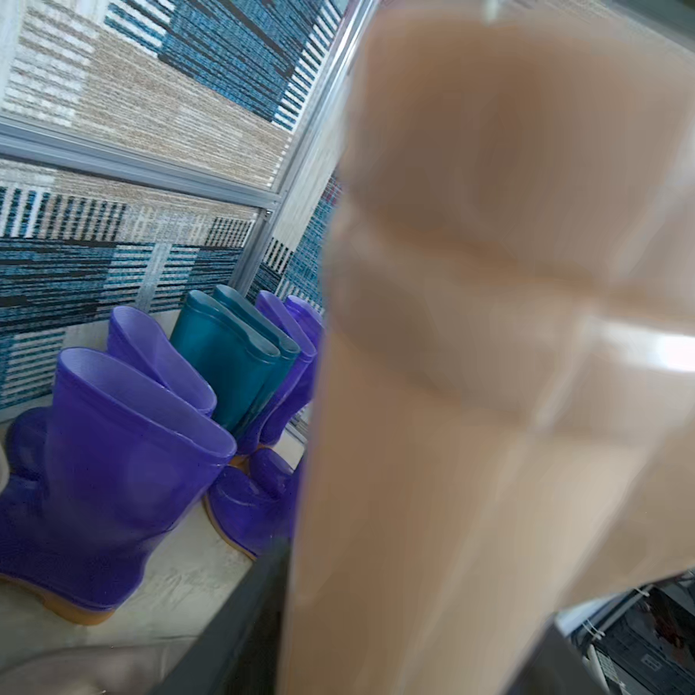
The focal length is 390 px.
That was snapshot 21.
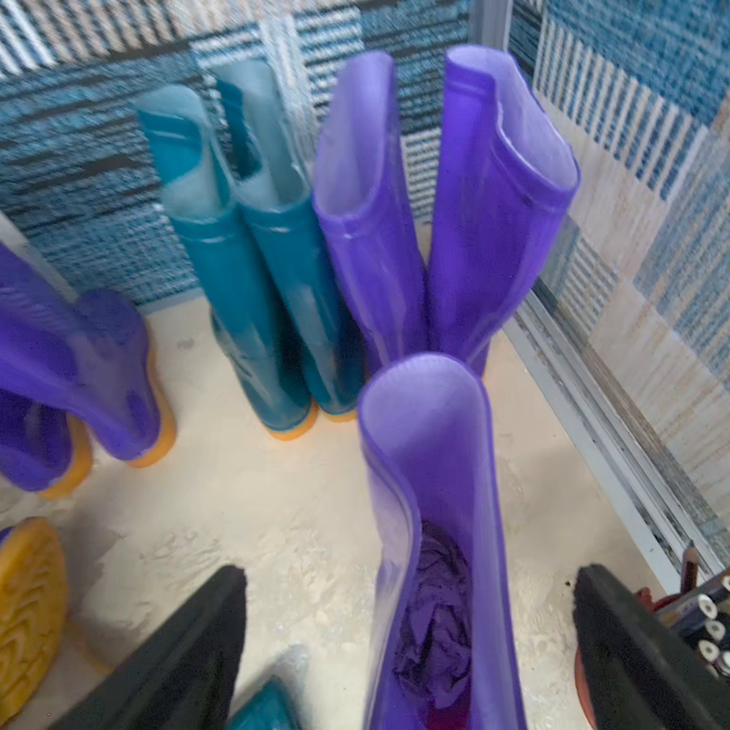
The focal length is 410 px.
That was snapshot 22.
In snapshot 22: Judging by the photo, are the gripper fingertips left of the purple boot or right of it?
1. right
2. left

2. left

